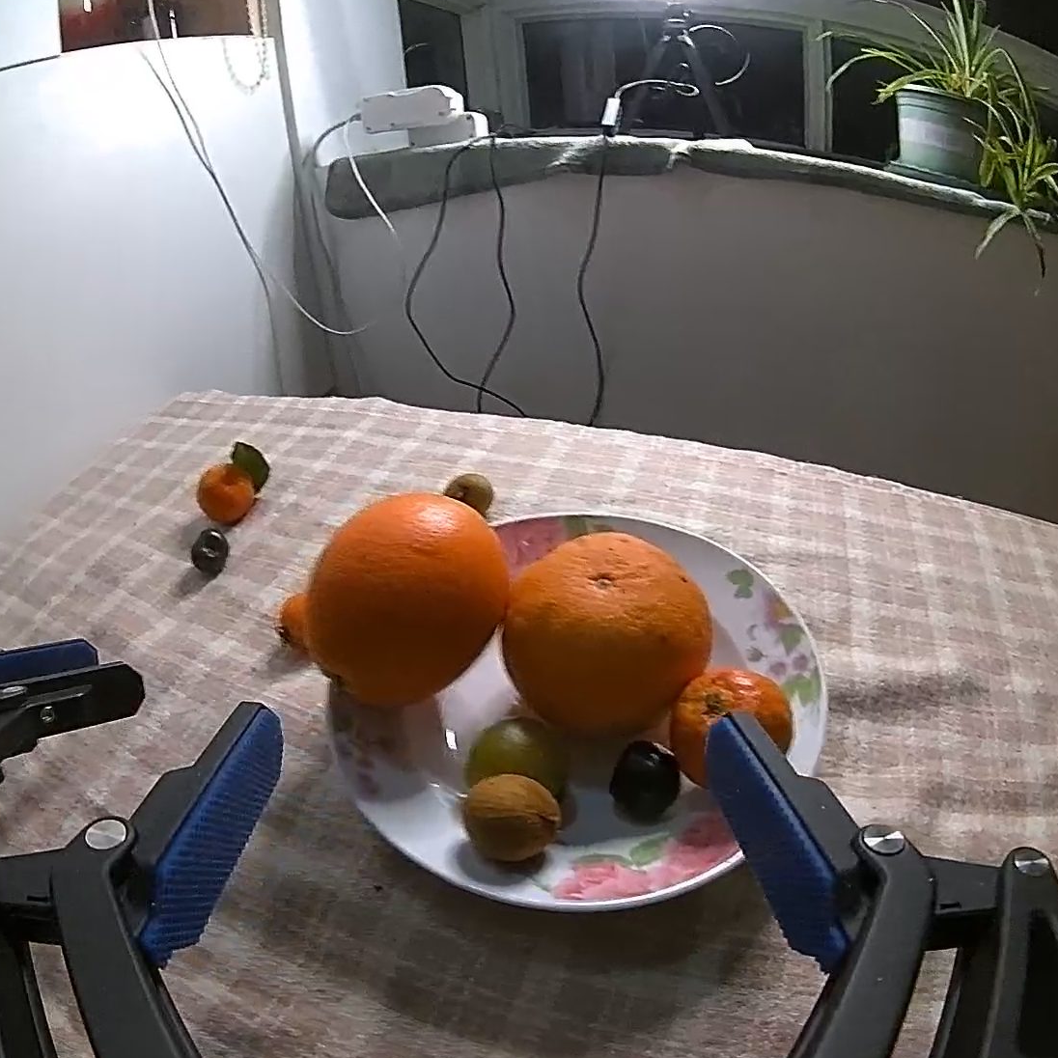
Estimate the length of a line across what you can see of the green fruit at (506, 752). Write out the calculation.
Actual size ≈ 3.1 cm
Edges: (470, 748), (568, 761)
Size in the image = sqrt((568 - 470)^2 + (761 - 748)^2) = 99 px
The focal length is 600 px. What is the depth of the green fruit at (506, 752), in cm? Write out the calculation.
Depth = focal length * actual size / size in the image = 600 * 3.1 / 99 = 18.8 cm
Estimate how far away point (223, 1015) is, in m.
0.134
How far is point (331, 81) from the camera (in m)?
0.607
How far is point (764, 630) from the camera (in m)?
0.215
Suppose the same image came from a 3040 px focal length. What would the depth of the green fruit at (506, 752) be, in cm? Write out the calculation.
Depth = focal length * actual size / size in the image = 3040 * 3.1 / 99 = 95.2 cm
